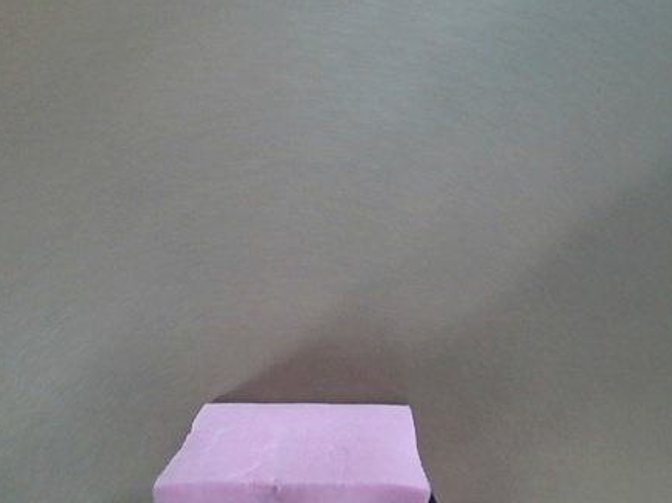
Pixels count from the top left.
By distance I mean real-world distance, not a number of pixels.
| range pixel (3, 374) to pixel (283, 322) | 88 millimeters. |
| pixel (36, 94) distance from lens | 179 millimeters. |
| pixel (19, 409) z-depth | 181 millimeters. |
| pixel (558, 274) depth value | 180 millimeters. |
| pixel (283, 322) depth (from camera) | 181 millimeters. |
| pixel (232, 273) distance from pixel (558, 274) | 99 millimeters. |
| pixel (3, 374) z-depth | 181 millimeters. |
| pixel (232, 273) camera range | 180 millimeters. |
